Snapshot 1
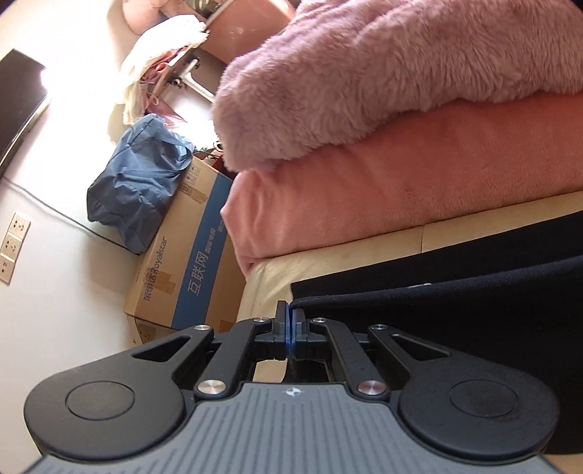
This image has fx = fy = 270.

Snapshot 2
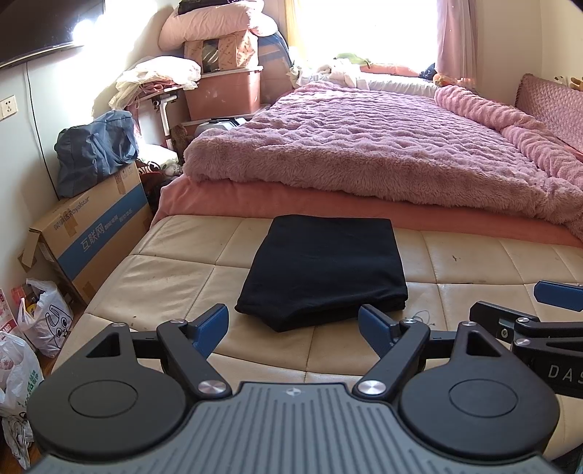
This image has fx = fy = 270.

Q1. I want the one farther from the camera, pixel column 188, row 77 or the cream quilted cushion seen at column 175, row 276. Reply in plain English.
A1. Measured from the camera, the farther of pixel column 188, row 77 and the cream quilted cushion seen at column 175, row 276 is pixel column 188, row 77.

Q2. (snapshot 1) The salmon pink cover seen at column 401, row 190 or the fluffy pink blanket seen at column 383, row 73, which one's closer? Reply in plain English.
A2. Of the fluffy pink blanket seen at column 383, row 73 and the salmon pink cover seen at column 401, row 190, the camera is closer to the fluffy pink blanket.

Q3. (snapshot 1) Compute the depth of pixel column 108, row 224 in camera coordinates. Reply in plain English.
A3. Pixel column 108, row 224 lies at roughly 0.82 m from the camera.

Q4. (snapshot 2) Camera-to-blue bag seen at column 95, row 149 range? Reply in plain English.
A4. The blue bag seen at column 95, row 149 is at a depth of 0.92 m.

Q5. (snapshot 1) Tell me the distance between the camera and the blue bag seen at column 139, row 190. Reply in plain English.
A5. The picture puts the blue bag seen at column 139, row 190 at a depth of 0.82 m.

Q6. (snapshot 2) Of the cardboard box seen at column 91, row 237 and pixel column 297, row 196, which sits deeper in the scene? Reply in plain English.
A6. From the camera's viewpoint, the farther of the cardboard box seen at column 91, row 237 and pixel column 297, row 196 is the cardboard box seen at column 91, row 237.

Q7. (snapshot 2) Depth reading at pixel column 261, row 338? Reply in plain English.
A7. The depth of pixel column 261, row 338 is 0.36 m.

